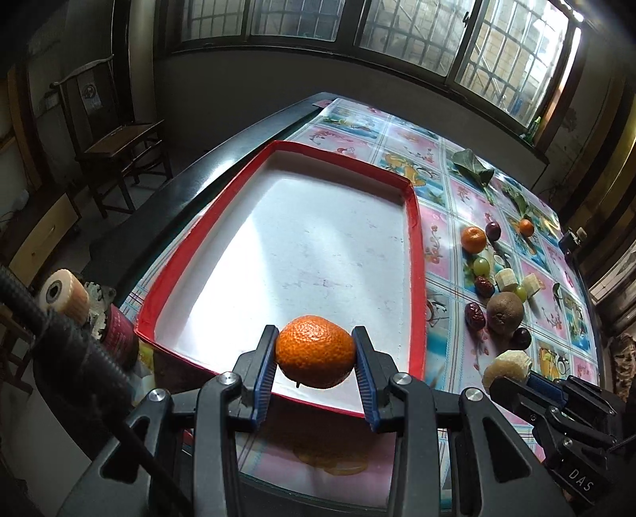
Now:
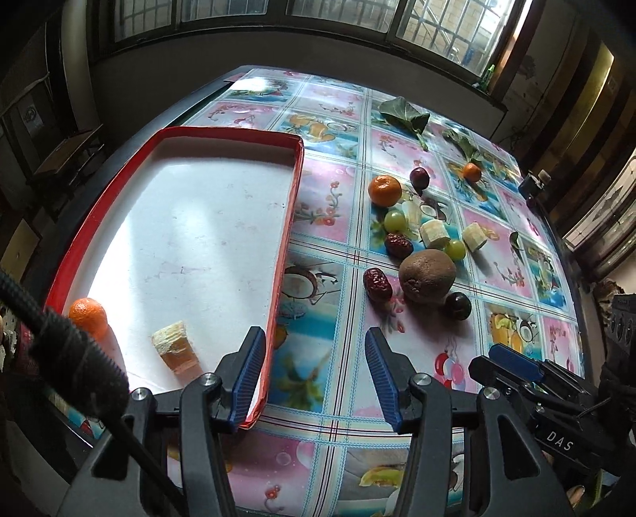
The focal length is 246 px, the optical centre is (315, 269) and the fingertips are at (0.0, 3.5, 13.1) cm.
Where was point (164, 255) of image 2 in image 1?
[302, 266]
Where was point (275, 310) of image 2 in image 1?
[421, 330]
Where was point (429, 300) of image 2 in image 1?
[506, 331]
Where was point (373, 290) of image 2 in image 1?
[474, 319]
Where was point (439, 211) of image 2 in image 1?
[505, 261]
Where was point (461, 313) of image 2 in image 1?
[524, 344]
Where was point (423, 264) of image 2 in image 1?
[508, 302]
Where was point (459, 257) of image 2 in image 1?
[523, 300]
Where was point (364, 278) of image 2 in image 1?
[467, 309]
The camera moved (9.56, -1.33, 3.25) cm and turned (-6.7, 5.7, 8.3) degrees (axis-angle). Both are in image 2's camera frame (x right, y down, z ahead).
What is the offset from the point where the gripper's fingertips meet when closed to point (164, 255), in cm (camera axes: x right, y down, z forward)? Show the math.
Same point in image 1: (302, 266)
Lens distortion: too large to triangulate
Estimated depth ≈ 18.4 cm
Right of the camera ≈ -13.1 cm
Down from the camera ≈ -1.1 cm
From the fingertips = (right, down, depth) - fingertips = (-13.1, -1.1, 18.4) - (0.0, 3.5, 13.1) = (-13.1, -4.6, 5.3) cm
If I closed now, would that point be between the fingertips? no
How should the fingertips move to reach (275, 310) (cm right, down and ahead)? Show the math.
Same point in image 1: (421, 330)
Lens distortion: too large to triangulate
Estimated depth ≈ 15.4 cm
Right of the camera ≈ -2.6 cm
Down from the camera ≈ 2.7 cm
From the fingertips = (right, down, depth) - fingertips = (-2.6, 2.7, 15.4) - (0.0, 3.5, 13.1) = (-2.6, -0.8, 2.3) cm
If I closed now, would that point be between the fingertips? no
